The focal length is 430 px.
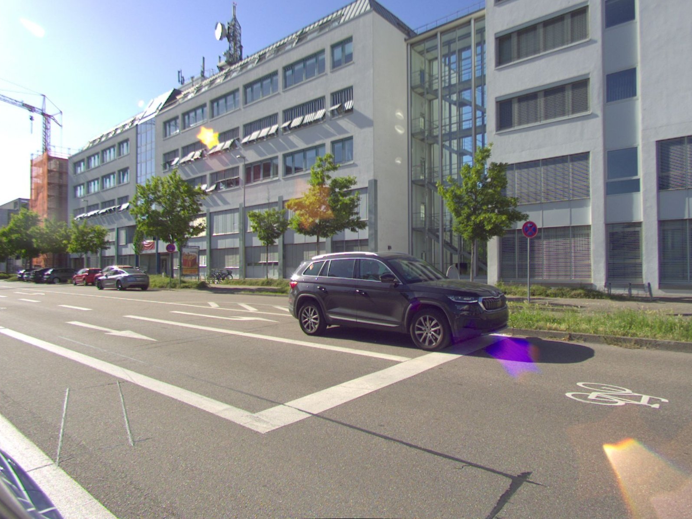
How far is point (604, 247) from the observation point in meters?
20.2

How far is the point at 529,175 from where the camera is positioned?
889 inches

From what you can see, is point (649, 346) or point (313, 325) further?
point (313, 325)

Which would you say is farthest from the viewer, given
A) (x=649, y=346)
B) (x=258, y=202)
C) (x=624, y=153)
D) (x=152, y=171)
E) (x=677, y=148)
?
(x=152, y=171)

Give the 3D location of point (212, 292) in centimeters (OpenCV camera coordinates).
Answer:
(-855, 204, 2776)

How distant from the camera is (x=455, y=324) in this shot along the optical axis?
6835 millimetres

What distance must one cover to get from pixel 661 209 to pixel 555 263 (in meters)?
5.05

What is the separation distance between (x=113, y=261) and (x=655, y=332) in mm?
62105

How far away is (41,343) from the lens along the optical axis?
874cm

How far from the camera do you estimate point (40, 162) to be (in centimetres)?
7394

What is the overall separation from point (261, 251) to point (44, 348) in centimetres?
2942

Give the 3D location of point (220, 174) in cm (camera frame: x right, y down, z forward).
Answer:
(-1202, -788, 4157)

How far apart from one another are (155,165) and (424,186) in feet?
110

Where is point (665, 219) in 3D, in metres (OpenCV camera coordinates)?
(14.16, -1.71, 18.85)

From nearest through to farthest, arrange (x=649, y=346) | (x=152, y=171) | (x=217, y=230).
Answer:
(x=649, y=346), (x=217, y=230), (x=152, y=171)

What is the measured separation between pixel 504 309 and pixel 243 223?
28.0 meters

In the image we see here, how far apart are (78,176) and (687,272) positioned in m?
74.6

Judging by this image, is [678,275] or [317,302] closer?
[317,302]

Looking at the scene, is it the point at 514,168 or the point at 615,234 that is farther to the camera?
the point at 514,168

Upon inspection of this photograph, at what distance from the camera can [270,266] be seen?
122ft

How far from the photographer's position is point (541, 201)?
2219 centimetres

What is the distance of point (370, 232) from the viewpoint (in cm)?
2934

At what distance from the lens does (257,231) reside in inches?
1228
